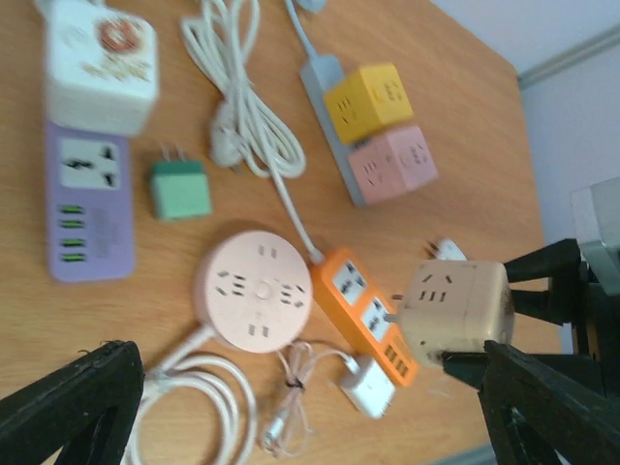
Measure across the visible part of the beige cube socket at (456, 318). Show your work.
Real size ≈ 5.7 cm
Endpoints: (456, 261), (456, 351)
Apparent size = 351 − 261 = 90 px
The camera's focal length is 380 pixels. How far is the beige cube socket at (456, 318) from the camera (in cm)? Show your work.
Depth = focal length × real size / apparent size = 380 × 5.7 / 90 = 24.1 cm
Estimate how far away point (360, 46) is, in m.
0.512
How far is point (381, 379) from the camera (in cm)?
37.4
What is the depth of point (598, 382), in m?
0.176
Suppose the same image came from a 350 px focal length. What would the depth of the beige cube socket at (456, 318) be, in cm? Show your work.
Depth = focal length × real size / apparent size = 350 × 5.7 / 90 = 22.2 cm
